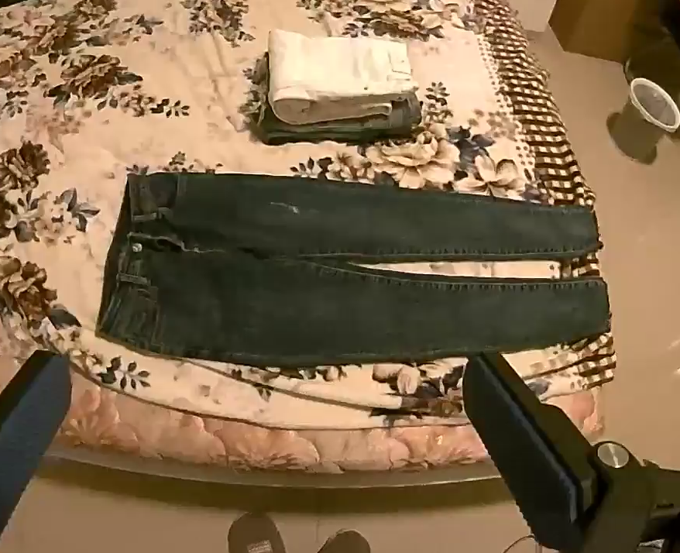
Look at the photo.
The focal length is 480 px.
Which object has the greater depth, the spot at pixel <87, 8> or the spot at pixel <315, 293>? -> The spot at pixel <87, 8>.
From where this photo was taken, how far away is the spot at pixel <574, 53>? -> 1.809 m.
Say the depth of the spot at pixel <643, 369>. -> 1.247 m.
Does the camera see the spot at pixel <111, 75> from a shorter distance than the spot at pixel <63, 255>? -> No.
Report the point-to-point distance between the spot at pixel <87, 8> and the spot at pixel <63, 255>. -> 0.744 m.
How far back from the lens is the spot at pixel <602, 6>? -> 1.550 m.
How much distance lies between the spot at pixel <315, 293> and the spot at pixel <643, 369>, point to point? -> 1.156 m.
